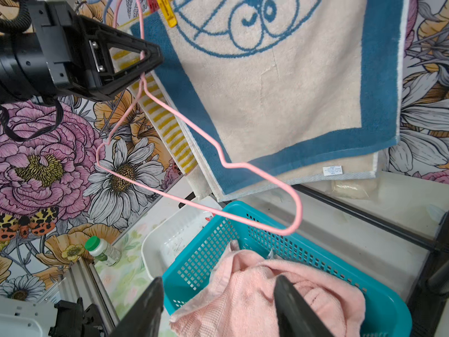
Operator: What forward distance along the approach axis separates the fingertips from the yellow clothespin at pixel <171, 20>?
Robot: The yellow clothespin at pixel <171, 20>: 0.260 m.
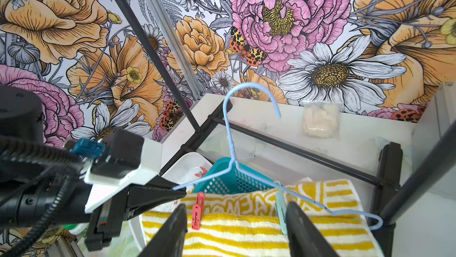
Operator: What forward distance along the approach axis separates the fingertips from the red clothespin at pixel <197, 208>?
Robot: The red clothespin at pixel <197, 208>: 0.115 m.
